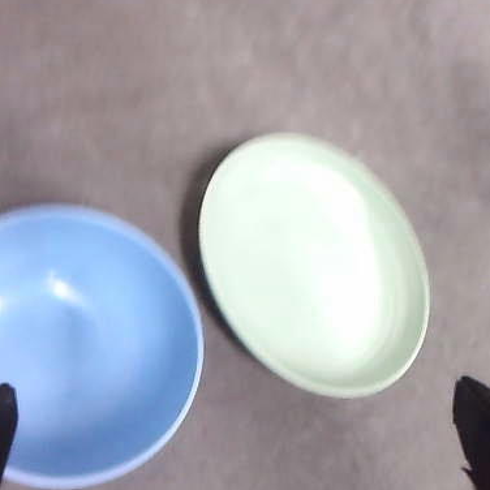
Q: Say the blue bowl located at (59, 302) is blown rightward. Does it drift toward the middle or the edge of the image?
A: The middle
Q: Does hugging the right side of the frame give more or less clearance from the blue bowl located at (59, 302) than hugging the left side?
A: More
